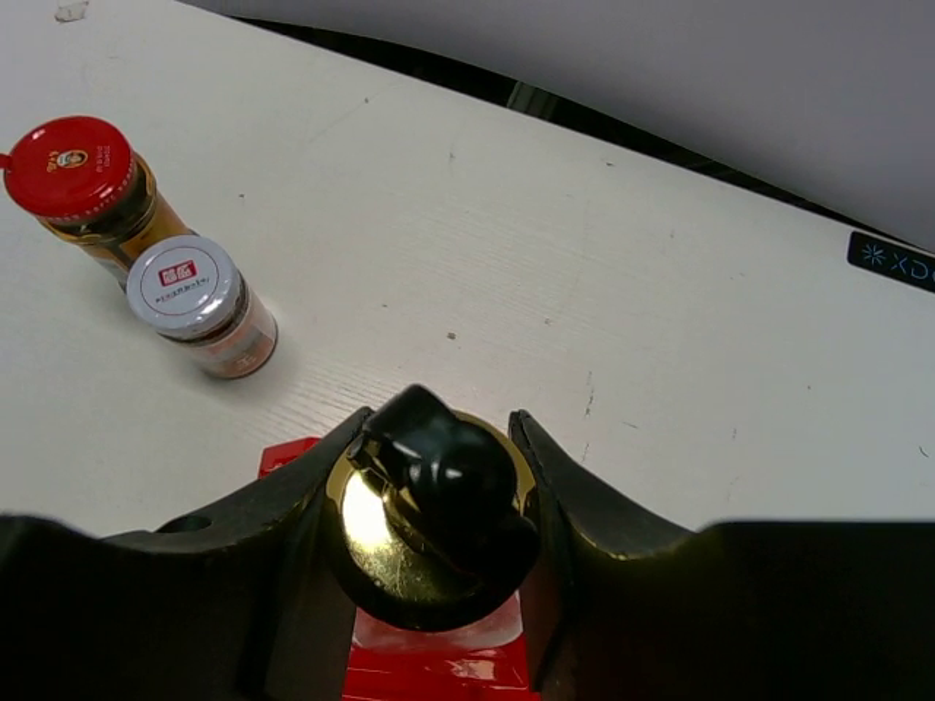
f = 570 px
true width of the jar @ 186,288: 5.6 cm
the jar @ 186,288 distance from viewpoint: 32.7 cm
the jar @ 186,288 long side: 10.5 cm
